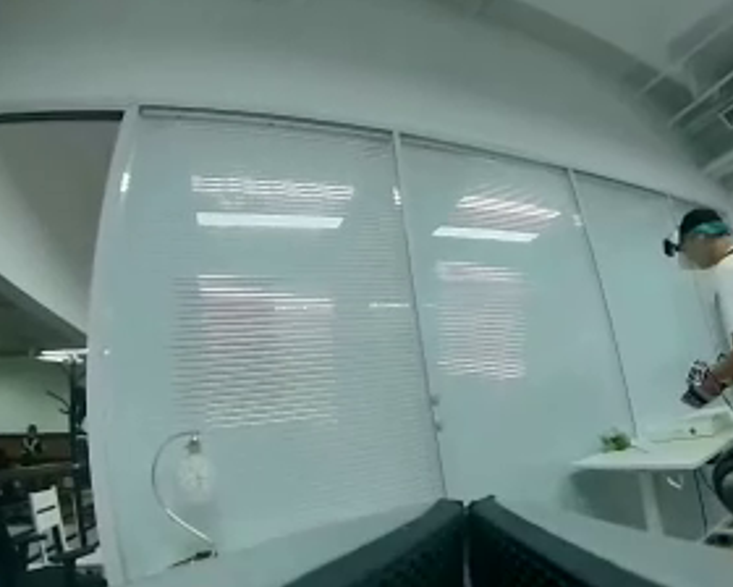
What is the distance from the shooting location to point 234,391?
4.154ft

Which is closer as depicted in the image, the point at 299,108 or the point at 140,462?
the point at 140,462

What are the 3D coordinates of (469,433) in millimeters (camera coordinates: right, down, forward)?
(365, 517, 1356)

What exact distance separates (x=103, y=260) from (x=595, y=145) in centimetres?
253.0

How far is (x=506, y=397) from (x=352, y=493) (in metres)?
0.683

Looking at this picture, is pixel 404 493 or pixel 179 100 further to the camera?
pixel 179 100

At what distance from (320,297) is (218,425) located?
0.542 meters

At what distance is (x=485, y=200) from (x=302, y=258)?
86.0 cm

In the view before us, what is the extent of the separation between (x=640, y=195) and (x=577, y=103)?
725mm

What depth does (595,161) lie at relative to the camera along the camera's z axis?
6.638ft

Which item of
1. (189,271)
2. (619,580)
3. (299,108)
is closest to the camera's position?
(619,580)

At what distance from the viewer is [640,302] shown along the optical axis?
1.780m

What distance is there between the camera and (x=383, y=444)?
1.294 m

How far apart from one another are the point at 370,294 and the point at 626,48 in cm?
254.2

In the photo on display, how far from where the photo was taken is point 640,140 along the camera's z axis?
2.258 meters

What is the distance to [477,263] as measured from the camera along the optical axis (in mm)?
1597

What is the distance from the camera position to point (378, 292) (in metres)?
1.468

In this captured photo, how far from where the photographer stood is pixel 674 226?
82.14 inches

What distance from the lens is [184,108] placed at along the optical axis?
1.526 m

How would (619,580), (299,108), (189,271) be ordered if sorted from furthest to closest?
(299,108)
(189,271)
(619,580)

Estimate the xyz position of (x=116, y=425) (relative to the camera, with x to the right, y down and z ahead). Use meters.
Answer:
(-0.799, 0.397, 1.164)

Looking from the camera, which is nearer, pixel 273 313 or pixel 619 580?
pixel 619 580

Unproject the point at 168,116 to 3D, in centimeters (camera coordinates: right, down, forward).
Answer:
(-80.9, -69.8, 151.4)
